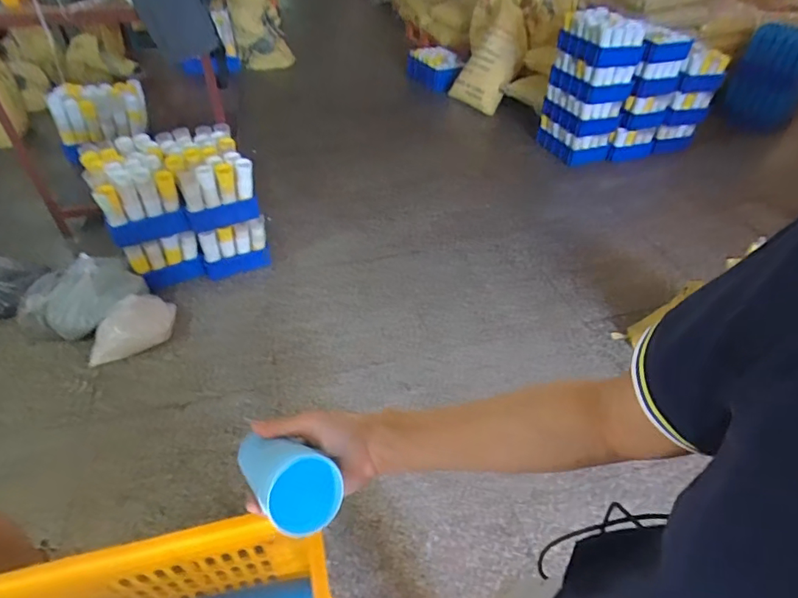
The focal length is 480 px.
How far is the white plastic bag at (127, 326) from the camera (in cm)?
169.2
